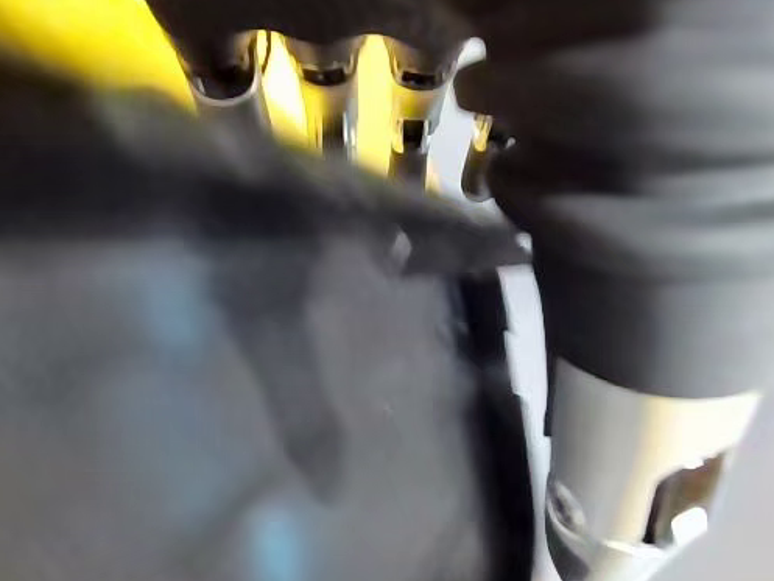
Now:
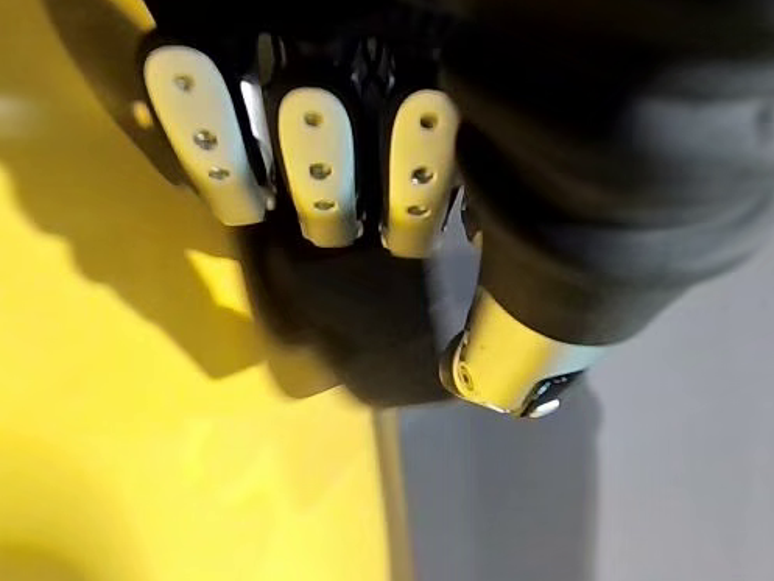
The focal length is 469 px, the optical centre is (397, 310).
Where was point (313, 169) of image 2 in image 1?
moved
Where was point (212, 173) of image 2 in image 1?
moved
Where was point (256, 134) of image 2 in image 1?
moved
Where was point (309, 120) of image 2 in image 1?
moved
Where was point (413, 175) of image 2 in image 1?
moved
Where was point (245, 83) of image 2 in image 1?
moved
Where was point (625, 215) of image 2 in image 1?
on the gripper
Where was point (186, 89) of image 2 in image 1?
moved
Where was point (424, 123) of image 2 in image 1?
moved
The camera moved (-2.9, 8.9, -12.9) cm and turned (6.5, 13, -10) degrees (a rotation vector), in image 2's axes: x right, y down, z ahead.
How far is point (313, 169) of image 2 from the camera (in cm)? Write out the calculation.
In image 1: it moved, so can't triangulate
Depth: about 8.6 cm
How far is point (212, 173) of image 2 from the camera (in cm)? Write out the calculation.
In image 1: it moved, so can't triangulate
Depth: about 8.5 cm
